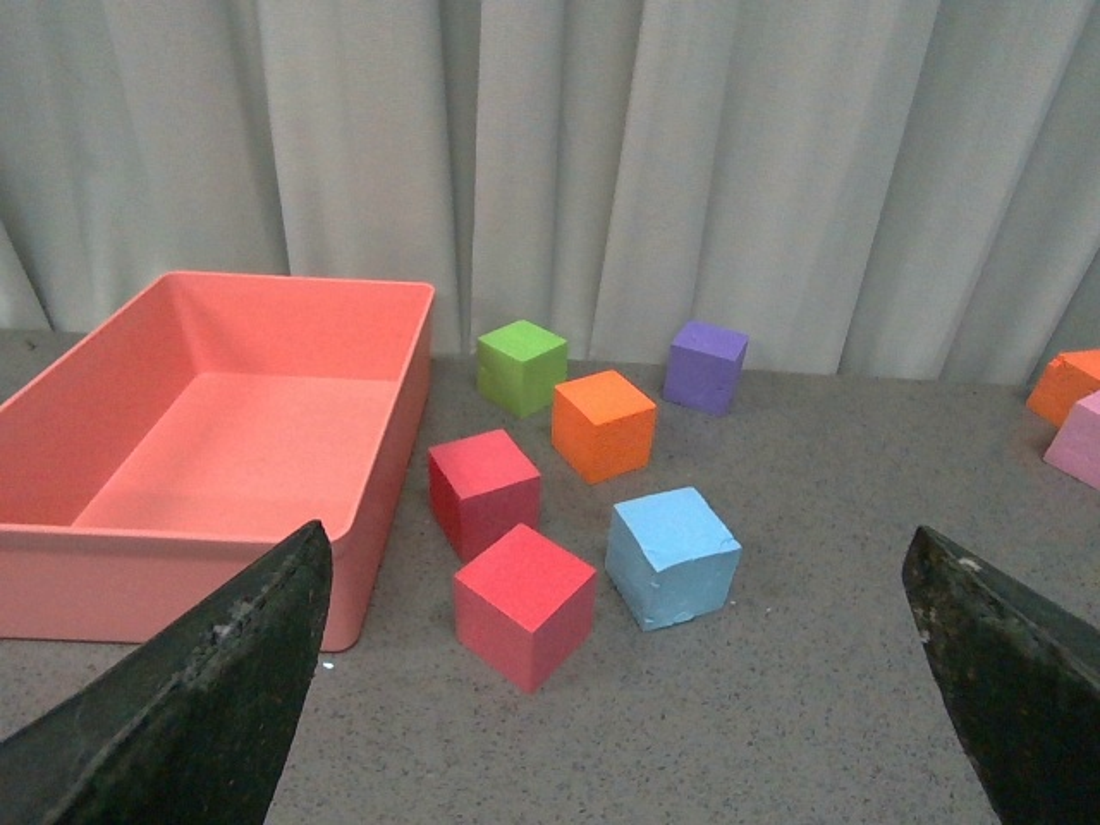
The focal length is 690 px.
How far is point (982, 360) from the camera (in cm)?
74.0
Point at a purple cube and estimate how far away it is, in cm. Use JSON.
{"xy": [708, 353], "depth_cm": 62.7}
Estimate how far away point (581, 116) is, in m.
0.610
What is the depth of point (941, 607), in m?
0.091
